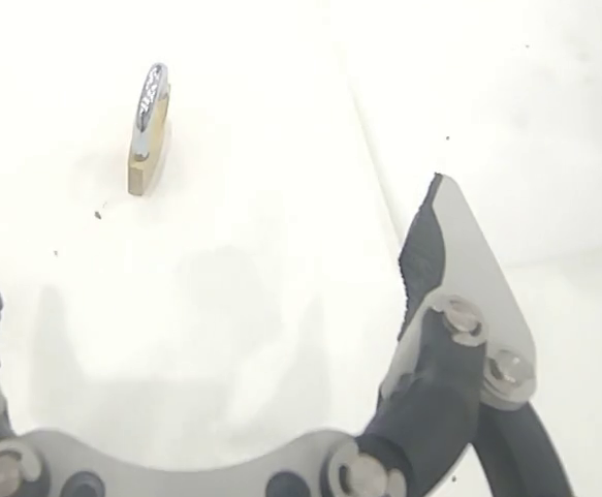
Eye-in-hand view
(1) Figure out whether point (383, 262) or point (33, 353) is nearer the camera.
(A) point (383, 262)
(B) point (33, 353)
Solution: (B)
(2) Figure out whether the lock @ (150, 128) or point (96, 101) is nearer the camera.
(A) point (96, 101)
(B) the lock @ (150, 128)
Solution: (B)
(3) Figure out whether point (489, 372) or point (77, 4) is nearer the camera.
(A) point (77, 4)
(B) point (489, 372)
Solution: (B)
